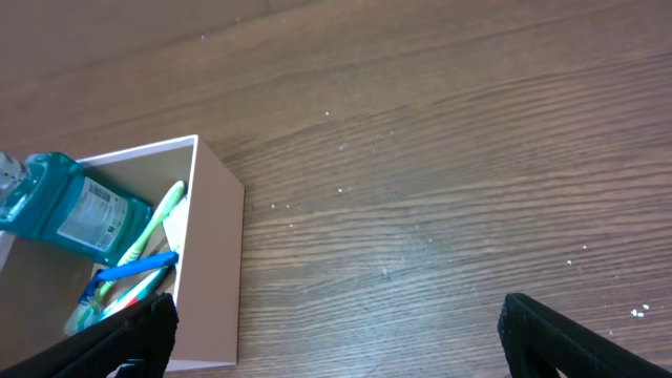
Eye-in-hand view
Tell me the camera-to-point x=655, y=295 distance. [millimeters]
264
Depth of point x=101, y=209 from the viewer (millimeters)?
332
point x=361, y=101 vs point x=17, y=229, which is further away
point x=361, y=101
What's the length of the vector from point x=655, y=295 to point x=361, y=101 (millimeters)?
329
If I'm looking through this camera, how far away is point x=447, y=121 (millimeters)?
381
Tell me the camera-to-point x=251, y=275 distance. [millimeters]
344
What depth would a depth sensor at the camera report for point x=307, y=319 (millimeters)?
312
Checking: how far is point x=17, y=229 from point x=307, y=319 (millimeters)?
250
